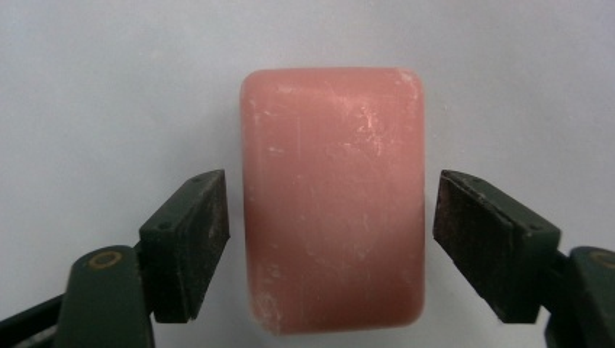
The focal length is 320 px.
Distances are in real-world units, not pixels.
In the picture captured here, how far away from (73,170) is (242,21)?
0.256 feet

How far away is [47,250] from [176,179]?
0.05m

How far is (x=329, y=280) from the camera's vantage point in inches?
3.46

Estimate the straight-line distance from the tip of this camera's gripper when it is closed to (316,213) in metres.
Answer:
0.03

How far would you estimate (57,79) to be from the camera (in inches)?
4.19

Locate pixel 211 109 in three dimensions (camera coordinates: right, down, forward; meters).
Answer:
(-0.033, -0.022, 0.109)

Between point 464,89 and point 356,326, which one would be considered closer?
point 356,326

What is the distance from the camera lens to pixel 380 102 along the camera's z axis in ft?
0.28

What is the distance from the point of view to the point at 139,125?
10.8 cm

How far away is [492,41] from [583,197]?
0.07 meters

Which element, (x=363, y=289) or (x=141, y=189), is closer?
(x=363, y=289)

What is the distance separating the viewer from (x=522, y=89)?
0.11 m

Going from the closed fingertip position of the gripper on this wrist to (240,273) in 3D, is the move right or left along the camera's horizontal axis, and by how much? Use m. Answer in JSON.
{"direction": "left", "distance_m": 0.033}

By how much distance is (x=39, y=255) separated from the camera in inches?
4.30

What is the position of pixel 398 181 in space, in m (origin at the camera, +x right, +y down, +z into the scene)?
(0.025, 0.002, 0.086)

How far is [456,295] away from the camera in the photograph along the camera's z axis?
11.6 cm

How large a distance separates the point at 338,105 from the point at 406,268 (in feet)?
0.16

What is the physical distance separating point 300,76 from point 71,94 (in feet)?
0.27

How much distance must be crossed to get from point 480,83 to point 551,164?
1.58 inches

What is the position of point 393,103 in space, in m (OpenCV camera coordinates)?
(0.024, -0.019, 0.086)

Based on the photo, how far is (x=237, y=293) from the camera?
0.370 feet

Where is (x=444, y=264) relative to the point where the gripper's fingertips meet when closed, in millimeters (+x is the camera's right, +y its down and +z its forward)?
(42, 27, 3)

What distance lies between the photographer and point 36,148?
10.7cm

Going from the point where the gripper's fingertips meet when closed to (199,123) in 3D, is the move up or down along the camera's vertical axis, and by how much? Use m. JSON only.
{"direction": "up", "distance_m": 0.024}
